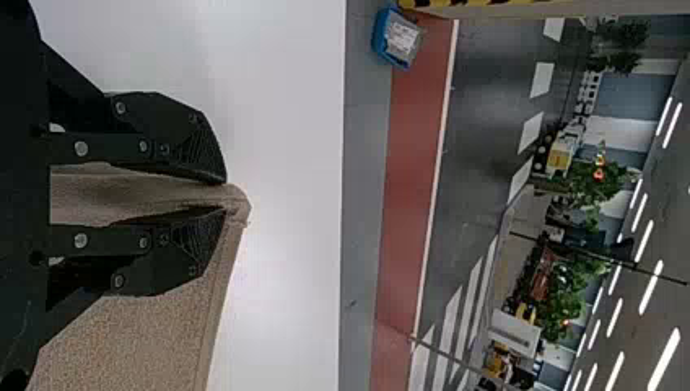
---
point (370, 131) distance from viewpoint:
2.0 meters
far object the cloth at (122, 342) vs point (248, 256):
point (248, 256)
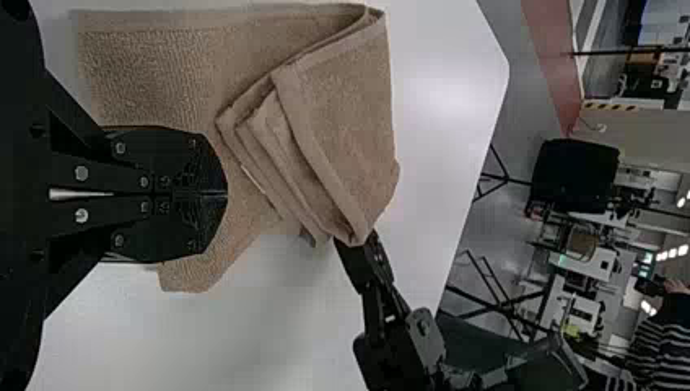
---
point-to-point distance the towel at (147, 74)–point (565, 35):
5.2 meters
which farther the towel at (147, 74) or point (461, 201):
point (461, 201)
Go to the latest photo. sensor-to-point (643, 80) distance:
8.0 meters
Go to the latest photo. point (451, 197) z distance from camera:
0.6 meters
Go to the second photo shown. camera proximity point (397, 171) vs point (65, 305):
point (65, 305)
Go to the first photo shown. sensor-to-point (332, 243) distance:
0.4 meters
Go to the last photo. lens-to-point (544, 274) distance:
5.3 meters
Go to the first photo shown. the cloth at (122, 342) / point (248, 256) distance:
0.1 meters
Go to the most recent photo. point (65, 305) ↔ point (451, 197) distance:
0.5 meters
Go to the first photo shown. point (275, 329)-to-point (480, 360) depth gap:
7.1 meters
